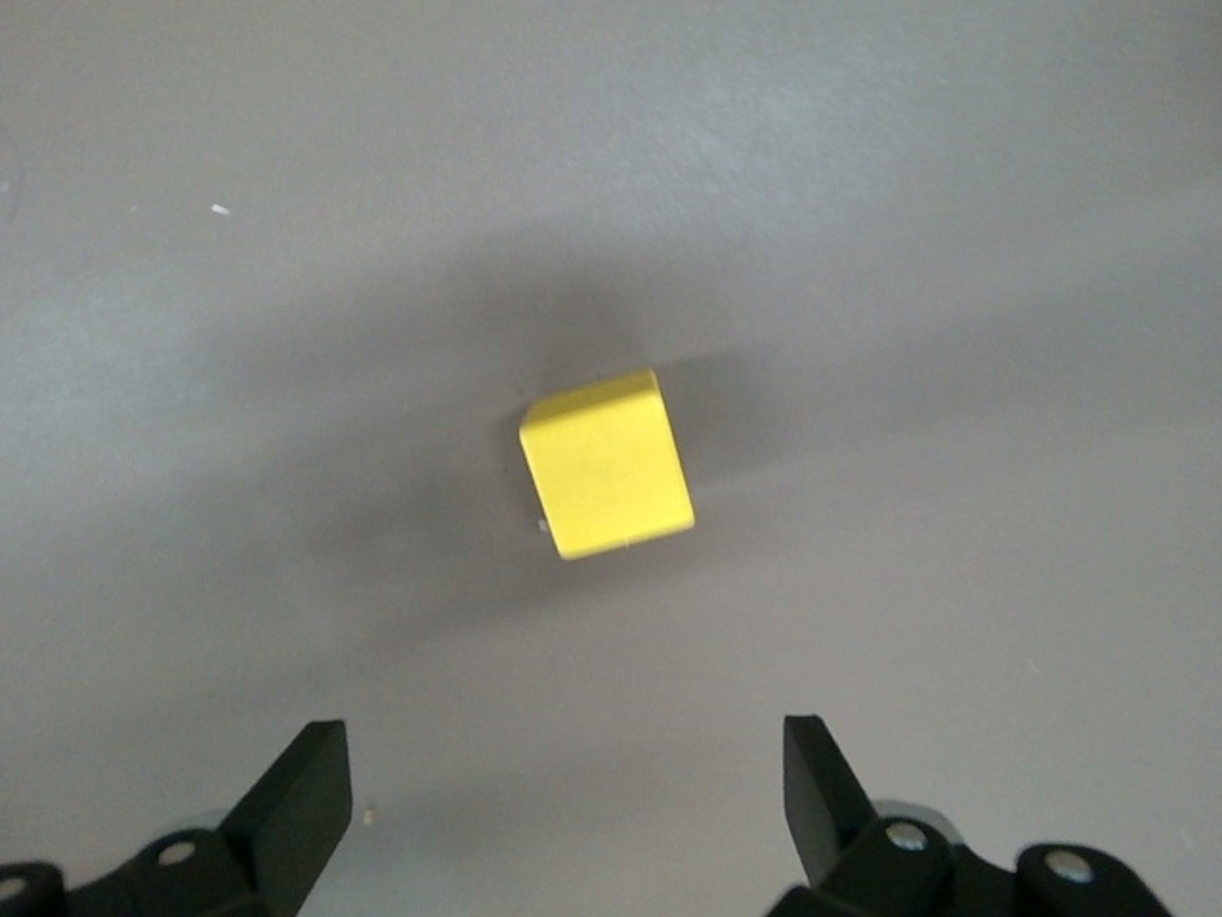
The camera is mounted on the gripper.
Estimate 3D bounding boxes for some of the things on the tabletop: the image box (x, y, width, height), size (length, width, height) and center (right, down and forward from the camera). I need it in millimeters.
1. yellow cube: [519, 371, 176, 189]; [55, 50, 46]; [-1, -1, 279] mm

